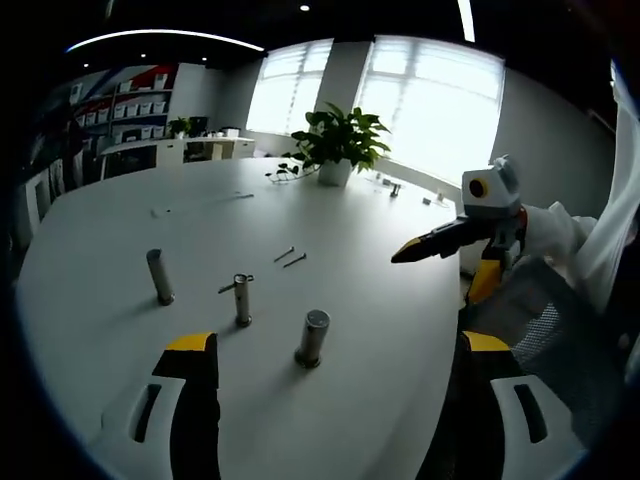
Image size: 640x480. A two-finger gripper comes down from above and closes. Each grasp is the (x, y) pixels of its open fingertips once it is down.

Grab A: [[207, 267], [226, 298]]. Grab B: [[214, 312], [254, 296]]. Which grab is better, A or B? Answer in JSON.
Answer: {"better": "B", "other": "finger_hits_object"}

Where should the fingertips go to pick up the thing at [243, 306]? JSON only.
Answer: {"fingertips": [[227, 293], [251, 314]]}

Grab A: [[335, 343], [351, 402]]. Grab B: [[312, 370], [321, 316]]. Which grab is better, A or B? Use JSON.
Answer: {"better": "B", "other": "finger_hits_object"}

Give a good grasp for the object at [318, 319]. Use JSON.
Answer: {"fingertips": [[279, 325], [346, 345]]}

